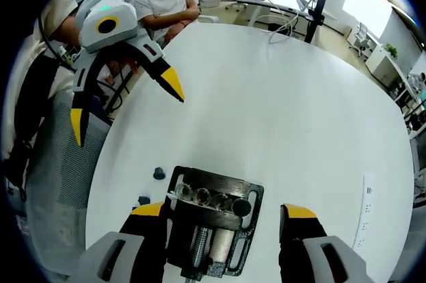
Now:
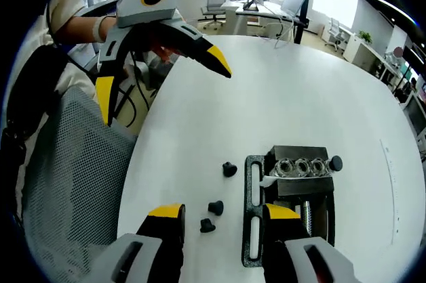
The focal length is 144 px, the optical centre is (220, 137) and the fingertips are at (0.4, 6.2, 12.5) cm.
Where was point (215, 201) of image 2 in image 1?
[143, 195]
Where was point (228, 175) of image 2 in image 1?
[157, 178]
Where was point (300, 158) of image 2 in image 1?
[202, 187]
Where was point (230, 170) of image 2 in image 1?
[158, 176]
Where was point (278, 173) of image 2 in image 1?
[179, 194]
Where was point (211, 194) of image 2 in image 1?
[141, 190]
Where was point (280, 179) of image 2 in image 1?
[178, 200]
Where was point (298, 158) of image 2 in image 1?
[200, 187]
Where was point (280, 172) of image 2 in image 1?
[180, 194]
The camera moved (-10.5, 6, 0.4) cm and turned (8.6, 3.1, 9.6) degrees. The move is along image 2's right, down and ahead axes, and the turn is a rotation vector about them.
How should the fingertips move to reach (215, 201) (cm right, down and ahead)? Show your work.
In image 1: (143, 195)
Lens distortion: too large to triangulate
Depth by eye ~ 16.9 cm
Right of the camera ~ -0.7 cm
Down from the camera ~ 8.0 cm
Offset = (right, down, depth) - fingertips = (-0.7, 8.0, 16.9) - (0.4, 6.2, 12.5) = (-1.1, 1.8, 4.4) cm
Between the fingers? no
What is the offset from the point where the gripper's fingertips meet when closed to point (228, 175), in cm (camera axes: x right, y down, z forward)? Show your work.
In image 1: (157, 178)
Lens distortion: too large to triangulate
Depth by eye ~ 18.1 cm
Right of the camera = (x - centre x) * depth / focal length = (228 - 220) * 18.1 / 144 = 1.0 cm
Down from the camera = (y - centre y) * depth / focal length = (175 - 137) * 18.1 / 144 = 4.8 cm
Offset = (right, down, depth) - fingertips = (1.0, 4.8, 18.1) - (0.4, 6.2, 12.5) = (0.6, -1.4, 5.6) cm
Between the fingers? no
